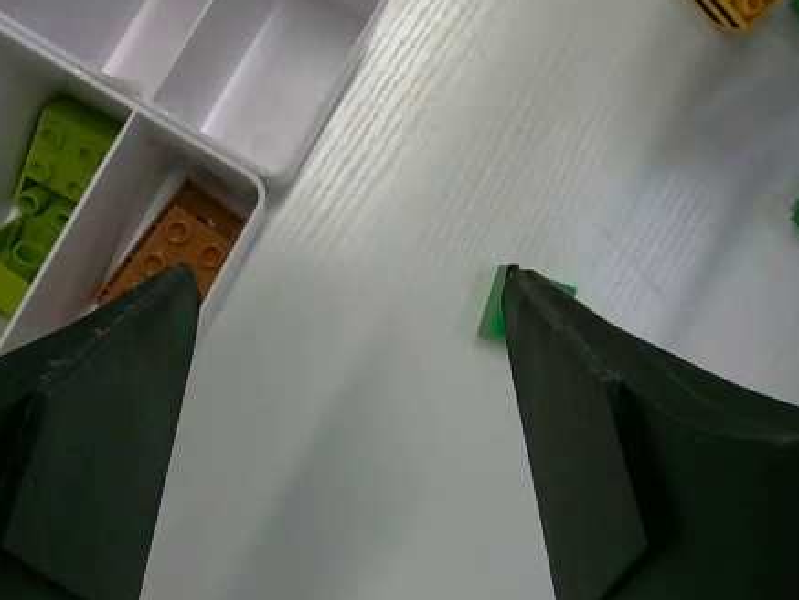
**Relative to the orange brick at [176, 247], is the camera's pointing error a rightward one?
[1] no
[2] yes**
2

**If the orange brick at [176, 247] is nudged a bit to the left in the camera view, does the horizontal gap between it and the lime brick at [41, 203] shrink?
[1] no
[2] yes**
2

**To protect a centred gripper from the lime brick at [41, 203], on which side should a bumper pad go, left or right?
[1] right
[2] left**
2

